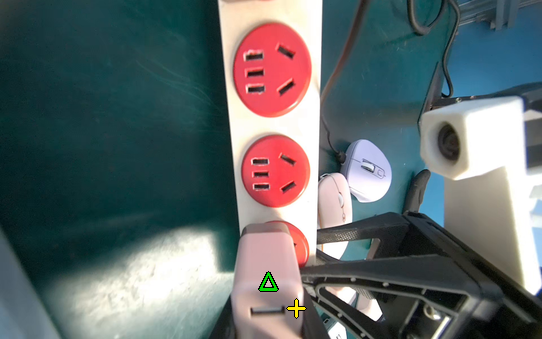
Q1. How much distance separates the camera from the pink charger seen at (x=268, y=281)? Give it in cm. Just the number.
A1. 6.4

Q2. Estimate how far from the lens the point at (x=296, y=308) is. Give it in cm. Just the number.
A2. 6.5

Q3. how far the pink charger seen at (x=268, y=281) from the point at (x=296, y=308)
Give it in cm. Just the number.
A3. 1.3

